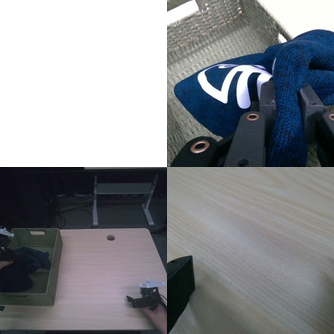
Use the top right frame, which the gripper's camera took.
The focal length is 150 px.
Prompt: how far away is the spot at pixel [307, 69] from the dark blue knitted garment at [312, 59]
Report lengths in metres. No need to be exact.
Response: 0.01 metres

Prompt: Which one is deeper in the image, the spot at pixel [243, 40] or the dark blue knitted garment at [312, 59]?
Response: the spot at pixel [243, 40]

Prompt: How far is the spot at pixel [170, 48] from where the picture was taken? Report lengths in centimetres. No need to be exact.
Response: 37 centimetres

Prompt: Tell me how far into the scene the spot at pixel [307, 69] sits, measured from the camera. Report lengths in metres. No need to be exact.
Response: 0.09 metres

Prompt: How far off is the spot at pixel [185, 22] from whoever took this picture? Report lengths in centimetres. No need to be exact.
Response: 34 centimetres

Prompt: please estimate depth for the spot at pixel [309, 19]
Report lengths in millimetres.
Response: 374 millimetres

